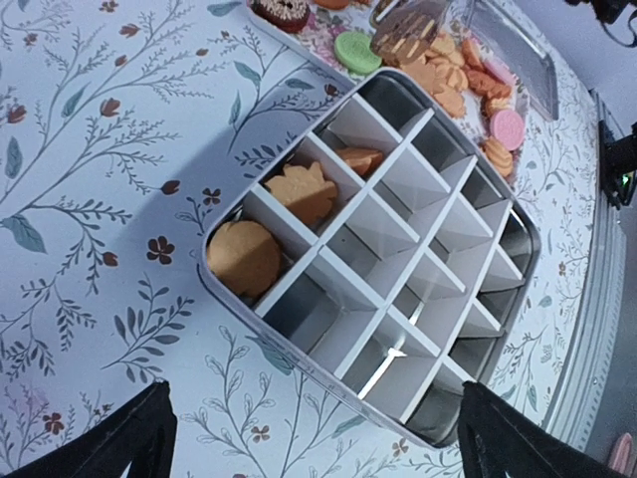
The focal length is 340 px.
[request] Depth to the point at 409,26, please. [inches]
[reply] 8.9 inches
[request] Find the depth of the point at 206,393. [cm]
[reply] 17.4 centimeters
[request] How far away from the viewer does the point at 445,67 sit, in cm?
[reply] 28.0 centimeters
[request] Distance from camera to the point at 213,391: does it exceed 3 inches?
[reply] yep
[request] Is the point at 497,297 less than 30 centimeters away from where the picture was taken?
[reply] yep
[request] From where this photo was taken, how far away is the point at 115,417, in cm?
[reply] 6.7 centimeters
